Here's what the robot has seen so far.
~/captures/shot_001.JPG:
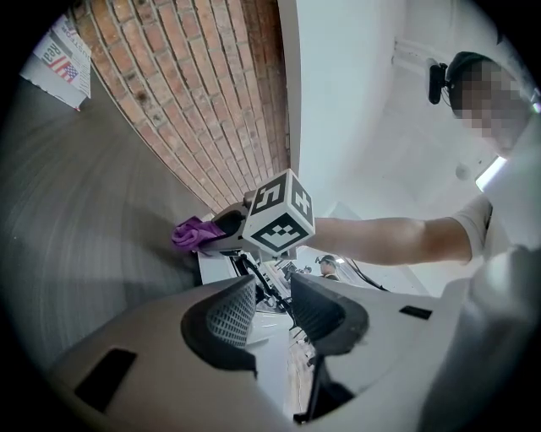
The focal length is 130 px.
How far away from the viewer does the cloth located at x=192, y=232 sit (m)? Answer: 0.191
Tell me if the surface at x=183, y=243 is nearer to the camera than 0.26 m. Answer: Yes.
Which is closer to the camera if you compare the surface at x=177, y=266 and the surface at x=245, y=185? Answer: surface at x=177, y=266
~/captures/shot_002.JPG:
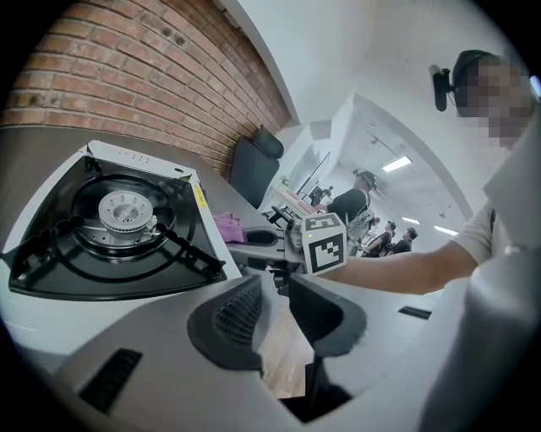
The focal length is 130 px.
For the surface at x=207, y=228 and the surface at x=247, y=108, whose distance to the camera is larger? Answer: surface at x=247, y=108
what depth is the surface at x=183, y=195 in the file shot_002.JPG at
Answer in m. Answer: 0.195
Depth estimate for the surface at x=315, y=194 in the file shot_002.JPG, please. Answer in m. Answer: 3.430
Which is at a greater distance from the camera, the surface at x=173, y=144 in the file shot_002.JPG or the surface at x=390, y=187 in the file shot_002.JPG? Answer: surface at x=390, y=187 in the file shot_002.JPG
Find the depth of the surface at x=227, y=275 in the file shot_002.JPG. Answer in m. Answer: 0.136
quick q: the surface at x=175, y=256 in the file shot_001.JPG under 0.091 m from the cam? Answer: No.
